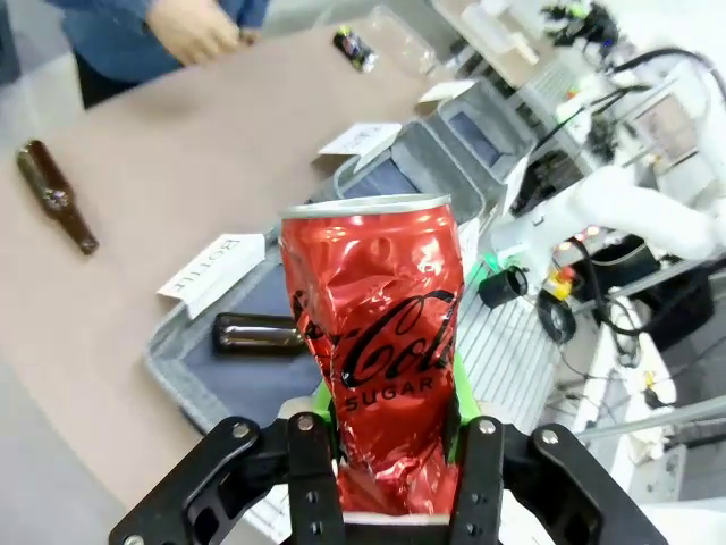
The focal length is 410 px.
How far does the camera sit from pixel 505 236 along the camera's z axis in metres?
1.08

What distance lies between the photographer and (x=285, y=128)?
0.72 m

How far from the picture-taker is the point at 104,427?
16.05 inches

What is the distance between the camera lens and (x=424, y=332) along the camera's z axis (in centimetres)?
10.7

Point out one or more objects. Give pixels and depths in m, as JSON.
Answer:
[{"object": "red dented can", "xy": [381, 330], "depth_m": 0.104}, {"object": "black can", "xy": [355, 47], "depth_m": 0.878}]

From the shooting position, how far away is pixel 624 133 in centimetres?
249.9

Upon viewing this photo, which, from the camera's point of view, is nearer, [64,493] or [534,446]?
[534,446]

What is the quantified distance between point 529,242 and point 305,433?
3.465 feet

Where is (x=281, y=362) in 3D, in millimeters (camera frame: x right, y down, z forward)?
(-126, 99, 563)

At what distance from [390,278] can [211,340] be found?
48.2cm

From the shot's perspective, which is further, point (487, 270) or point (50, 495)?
point (487, 270)

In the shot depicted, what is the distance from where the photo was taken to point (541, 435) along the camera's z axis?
101 millimetres

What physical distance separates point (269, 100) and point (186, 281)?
1.440 feet

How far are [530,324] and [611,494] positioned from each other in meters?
1.15

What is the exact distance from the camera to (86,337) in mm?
434

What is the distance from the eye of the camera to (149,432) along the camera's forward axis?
0.44 meters

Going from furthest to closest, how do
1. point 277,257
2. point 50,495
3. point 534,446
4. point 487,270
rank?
1. point 487,270
2. point 277,257
3. point 50,495
4. point 534,446

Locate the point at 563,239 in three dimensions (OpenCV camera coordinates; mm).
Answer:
(508, -142, 998)
